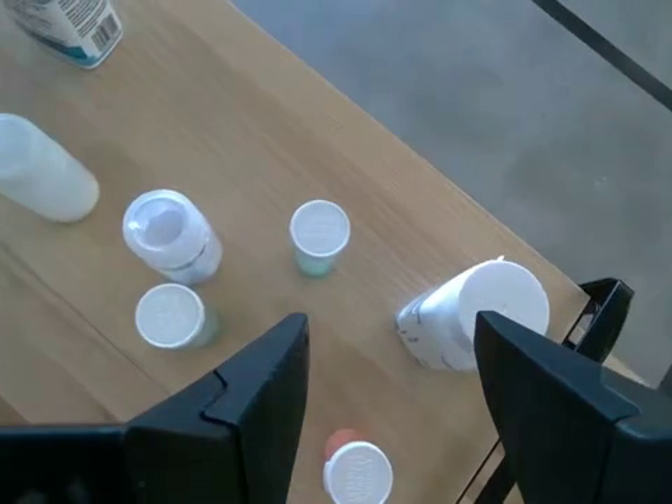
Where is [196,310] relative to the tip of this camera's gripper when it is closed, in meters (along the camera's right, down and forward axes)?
(-0.073, 0.005, 0.080)

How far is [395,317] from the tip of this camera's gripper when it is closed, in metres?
0.15

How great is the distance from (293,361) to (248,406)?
2.2cm

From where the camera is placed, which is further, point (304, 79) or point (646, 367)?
point (646, 367)

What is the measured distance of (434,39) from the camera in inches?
55.82

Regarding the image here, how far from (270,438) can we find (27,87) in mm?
282

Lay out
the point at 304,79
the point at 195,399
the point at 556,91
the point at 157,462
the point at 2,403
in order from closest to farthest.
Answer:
the point at 157,462 < the point at 195,399 < the point at 2,403 < the point at 304,79 < the point at 556,91

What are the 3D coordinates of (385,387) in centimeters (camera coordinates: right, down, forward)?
(2.8, 7.4, 24.8)

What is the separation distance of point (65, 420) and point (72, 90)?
0.18m

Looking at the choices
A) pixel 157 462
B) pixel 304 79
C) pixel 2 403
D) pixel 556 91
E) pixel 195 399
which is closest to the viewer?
pixel 157 462

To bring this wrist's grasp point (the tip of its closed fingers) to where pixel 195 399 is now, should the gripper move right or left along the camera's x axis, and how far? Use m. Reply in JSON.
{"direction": "left", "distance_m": 0.036}

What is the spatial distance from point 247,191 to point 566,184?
1.34m

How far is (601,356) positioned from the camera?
237 millimetres

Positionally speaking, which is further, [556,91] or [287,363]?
[556,91]

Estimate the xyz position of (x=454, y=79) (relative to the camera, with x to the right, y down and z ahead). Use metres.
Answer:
(0.371, -0.539, 1.394)

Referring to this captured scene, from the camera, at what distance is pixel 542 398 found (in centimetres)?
7.4

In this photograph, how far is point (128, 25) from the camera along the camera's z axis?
0.28 metres

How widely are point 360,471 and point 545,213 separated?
4.313 ft

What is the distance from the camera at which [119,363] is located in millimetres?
239

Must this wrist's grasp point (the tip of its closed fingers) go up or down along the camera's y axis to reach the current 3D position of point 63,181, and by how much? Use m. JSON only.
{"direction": "up", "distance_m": 0.052}

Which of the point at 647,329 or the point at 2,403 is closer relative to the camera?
the point at 2,403

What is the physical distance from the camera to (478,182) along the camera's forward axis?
4.336 ft

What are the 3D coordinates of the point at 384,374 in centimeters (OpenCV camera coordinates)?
(2.7, 6.8, 25.0)

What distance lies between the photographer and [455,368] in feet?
0.66

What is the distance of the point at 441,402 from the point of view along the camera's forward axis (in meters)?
0.25

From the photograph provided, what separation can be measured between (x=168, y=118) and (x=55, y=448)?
264 millimetres

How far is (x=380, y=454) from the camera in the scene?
18.1 centimetres
